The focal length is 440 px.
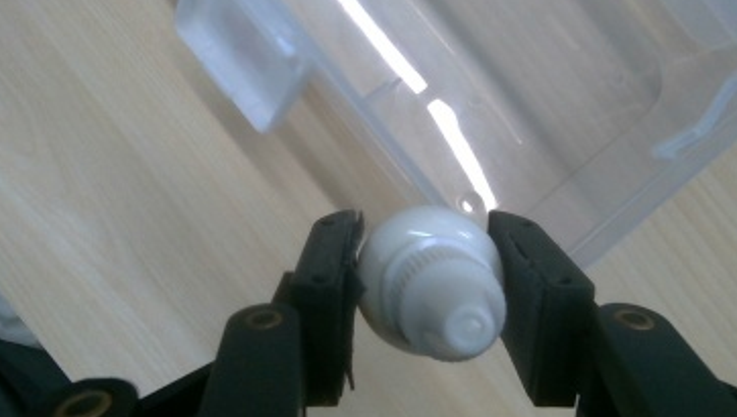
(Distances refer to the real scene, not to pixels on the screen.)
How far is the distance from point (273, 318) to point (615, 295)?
259 mm

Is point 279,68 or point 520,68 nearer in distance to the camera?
point 279,68

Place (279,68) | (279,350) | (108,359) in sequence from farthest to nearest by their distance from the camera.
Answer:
1. (108,359)
2. (279,68)
3. (279,350)

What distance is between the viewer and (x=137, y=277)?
257mm

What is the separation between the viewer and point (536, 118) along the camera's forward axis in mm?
266

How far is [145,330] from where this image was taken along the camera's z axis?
0.842 feet

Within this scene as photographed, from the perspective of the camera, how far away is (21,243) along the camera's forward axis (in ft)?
0.84

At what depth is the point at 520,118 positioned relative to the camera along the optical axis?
10.48 inches

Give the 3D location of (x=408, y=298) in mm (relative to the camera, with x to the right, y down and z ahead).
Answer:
(7, 16, 76)

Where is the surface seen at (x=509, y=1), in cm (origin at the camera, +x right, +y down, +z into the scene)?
(8.6, -12.7, 26.8)

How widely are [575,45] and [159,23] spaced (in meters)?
0.25

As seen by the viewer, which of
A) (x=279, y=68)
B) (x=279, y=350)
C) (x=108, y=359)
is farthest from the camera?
(x=108, y=359)

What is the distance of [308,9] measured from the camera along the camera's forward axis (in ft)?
0.87

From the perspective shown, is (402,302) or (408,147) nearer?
(402,302)

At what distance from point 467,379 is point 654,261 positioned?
0.448 ft

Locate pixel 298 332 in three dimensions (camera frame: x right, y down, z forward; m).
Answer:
(-0.010, 0.019, 0.066)

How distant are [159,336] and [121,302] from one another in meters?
0.03

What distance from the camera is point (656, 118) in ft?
0.88

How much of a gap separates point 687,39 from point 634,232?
0.411ft

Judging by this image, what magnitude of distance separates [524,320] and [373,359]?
7.62 inches

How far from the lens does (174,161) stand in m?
0.26

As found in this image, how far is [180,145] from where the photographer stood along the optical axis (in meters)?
0.26

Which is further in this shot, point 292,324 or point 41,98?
point 41,98
